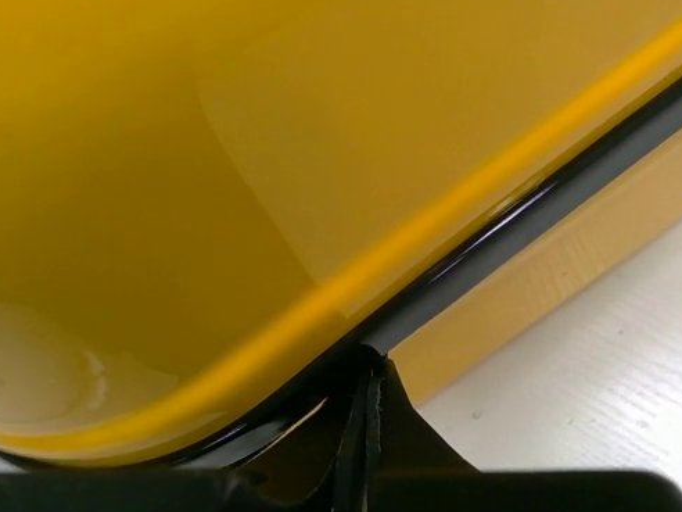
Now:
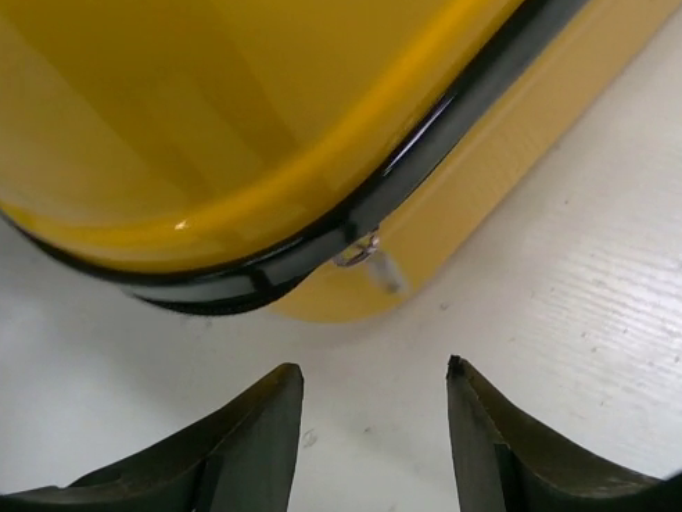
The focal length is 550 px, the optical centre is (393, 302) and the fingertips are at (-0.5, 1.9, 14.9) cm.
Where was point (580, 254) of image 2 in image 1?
[627, 389]
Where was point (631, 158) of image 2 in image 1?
out of view
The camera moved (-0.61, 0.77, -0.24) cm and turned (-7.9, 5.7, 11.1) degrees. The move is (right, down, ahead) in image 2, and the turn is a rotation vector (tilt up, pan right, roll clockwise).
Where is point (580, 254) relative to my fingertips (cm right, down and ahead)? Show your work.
Same point in image 1: (627, 389)
Lens distortion: small
Corrected for the turn = (627, 389) rotated by (7.9, -5.7, -11.1) degrees = (568, 272)
Parallax in y = 272 - 254 = 18 px
Pixels from centre = 272 - 302 = -30 px
Depth = (focal length * move down - pixels from centre * move ahead) / parallax = (550 * 0.77 - (-30) * (-0.24)) / 18 = (423.5 - 7.2) / 18 = 416.3 / 18 = 23.1 cm
Right of the camera = (x - centre x) * depth / focal length = (580 - 393) * 23.1 / 550 = 7.9 cm
Down from the camera = (y - centre y) * depth / focal length = (254 - 302) * 23.1 / 550 = -2.0 cm
Offset = (right, down, depth) - fingertips = (7.9, -2.0, 23.1) - (-0.5, 1.9, 14.9) = (8.4, -3.9, 8.2) cm
If I closed now, would that point be between the fingertips? no
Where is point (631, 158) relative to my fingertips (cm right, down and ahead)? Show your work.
Same point in image 1: out of view, so can't triangulate
Depth ≈ 24.1 cm
Right of the camera = (x - centre x) * depth / focal length = (631 - 393) * 24.1 / 550 = 10.4 cm
Down from the camera = (y - centre y) * depth / focal length = (158 - 302) * 24.1 / 550 = -6.3 cm
Offset = (right, down, depth) - fingertips = (10.4, -6.3, 24.1) - (-0.5, 1.9, 14.9) = (10.9, -8.2, 9.2) cm
If I closed now, would that point be between the fingertips? no
